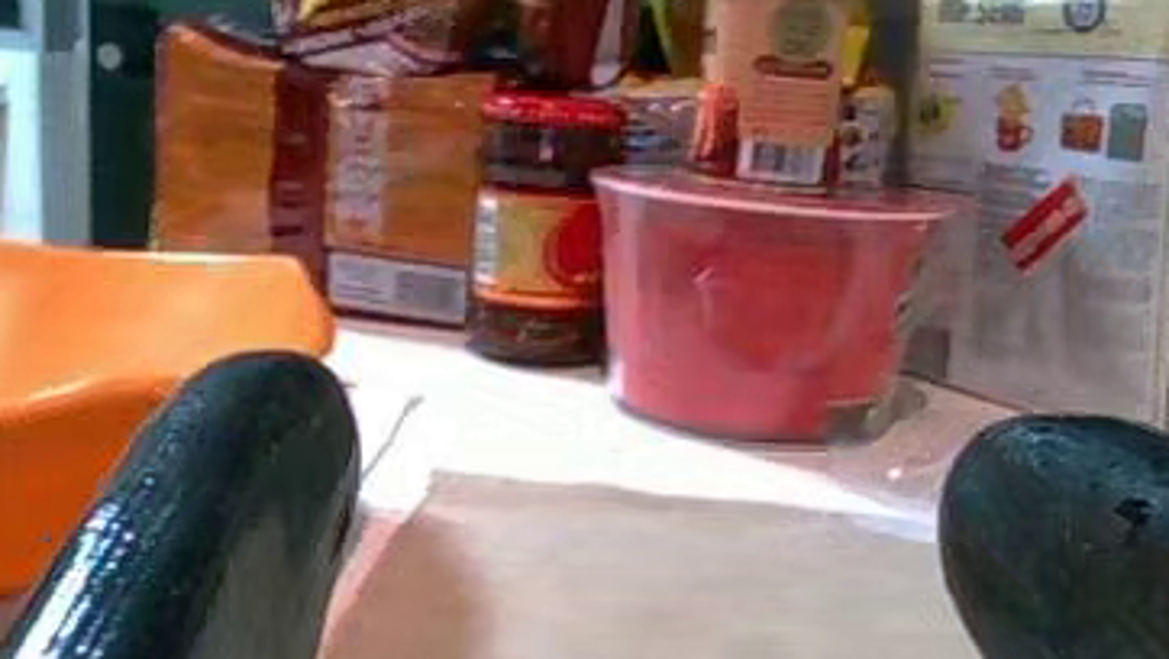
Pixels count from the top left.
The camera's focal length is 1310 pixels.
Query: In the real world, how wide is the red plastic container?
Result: Roughly 10.4 cm.
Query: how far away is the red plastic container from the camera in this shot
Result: Maybe 44.1 cm.
